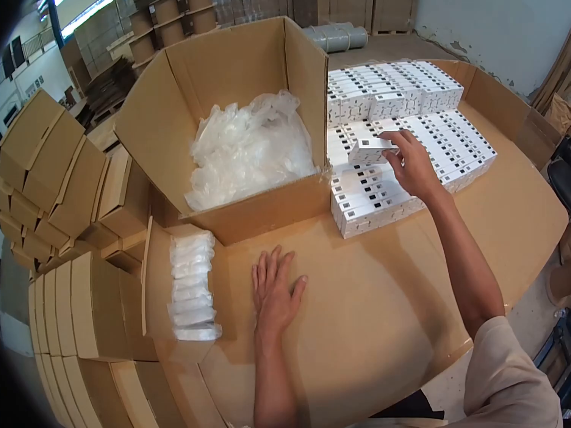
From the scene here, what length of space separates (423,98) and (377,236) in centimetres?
42.4

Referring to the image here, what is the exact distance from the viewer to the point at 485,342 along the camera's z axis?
19.8cm

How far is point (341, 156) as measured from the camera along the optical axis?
0.507 meters

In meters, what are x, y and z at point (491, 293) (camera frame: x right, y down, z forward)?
(0.309, 0.135, 0.240)

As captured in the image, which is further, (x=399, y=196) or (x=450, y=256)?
(x=399, y=196)

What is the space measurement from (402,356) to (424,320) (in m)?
0.087

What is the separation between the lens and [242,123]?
1.717 ft

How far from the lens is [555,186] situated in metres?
0.711

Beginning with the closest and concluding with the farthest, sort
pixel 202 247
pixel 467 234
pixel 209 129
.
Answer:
1. pixel 467 234
2. pixel 202 247
3. pixel 209 129

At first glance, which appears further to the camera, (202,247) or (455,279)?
(202,247)

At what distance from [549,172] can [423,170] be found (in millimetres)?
1626

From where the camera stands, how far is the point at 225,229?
457mm

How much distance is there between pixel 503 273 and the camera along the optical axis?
36.4 centimetres

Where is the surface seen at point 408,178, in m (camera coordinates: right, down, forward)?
(0.199, -0.057, 0.338)

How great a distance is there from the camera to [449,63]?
596 millimetres

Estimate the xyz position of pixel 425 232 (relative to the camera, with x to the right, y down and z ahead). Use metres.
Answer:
(0.323, 0.048, 0.471)

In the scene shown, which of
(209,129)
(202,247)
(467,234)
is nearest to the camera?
(467,234)

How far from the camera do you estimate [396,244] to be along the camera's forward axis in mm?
469

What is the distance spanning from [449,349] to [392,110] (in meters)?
0.608

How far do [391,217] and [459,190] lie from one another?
23.9 centimetres

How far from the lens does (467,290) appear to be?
272mm

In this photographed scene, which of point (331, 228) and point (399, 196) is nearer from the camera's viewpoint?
point (399, 196)

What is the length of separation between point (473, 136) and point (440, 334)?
1.848 feet
